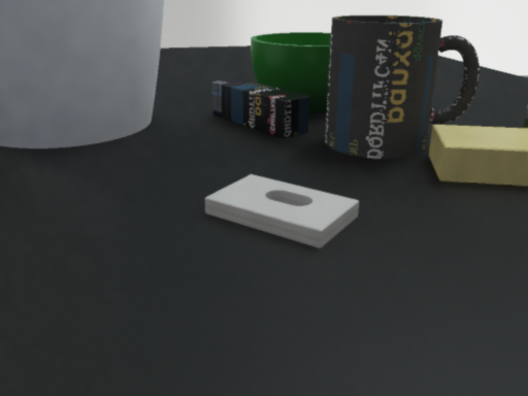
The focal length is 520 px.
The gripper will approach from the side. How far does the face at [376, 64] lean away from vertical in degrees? 0°
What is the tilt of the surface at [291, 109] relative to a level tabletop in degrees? 90°
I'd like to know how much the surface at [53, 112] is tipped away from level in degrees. 79°
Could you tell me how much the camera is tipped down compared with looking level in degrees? 23°
